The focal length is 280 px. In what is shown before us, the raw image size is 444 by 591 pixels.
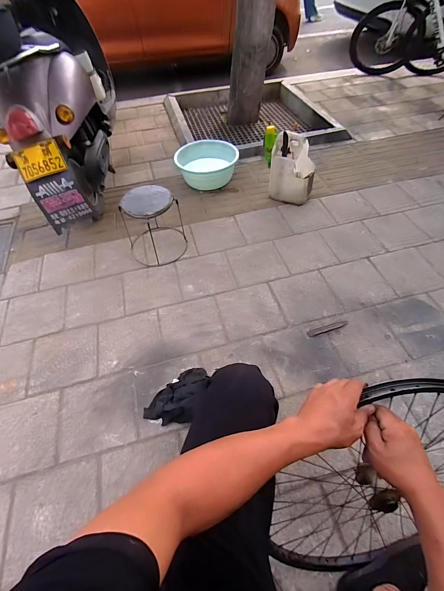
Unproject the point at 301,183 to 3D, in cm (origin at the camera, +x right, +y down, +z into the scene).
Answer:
(40.2, -57.0, 144.1)

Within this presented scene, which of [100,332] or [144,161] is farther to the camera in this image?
[144,161]

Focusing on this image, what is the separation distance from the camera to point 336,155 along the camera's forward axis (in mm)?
1828

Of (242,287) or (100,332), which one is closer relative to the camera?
(100,332)

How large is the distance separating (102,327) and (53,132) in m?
0.833

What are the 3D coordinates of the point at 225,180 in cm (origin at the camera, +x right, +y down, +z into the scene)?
(1.8, -67.5, 166.6)

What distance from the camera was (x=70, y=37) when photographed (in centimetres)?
162.7

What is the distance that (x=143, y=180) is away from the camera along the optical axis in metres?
1.752

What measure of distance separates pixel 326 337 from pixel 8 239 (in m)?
1.659

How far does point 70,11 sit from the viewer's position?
61.10 inches

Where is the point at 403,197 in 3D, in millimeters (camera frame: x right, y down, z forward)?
(969, -526, 1523)

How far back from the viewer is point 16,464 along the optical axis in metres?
0.880

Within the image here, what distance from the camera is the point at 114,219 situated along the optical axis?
150.6cm

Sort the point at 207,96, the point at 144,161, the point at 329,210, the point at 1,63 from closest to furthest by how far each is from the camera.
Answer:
the point at 1,63 → the point at 329,210 → the point at 144,161 → the point at 207,96

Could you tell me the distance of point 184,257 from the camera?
1385mm

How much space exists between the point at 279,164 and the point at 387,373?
3.499ft

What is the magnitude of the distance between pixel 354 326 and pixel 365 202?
80.7 cm

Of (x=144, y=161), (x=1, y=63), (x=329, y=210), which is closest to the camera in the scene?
(x=1, y=63)

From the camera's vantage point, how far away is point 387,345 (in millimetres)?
1083

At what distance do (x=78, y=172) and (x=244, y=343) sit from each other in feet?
3.703

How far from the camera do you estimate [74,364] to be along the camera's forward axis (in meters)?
1.068

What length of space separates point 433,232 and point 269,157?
91.7cm

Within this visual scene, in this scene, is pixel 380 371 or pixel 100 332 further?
pixel 100 332
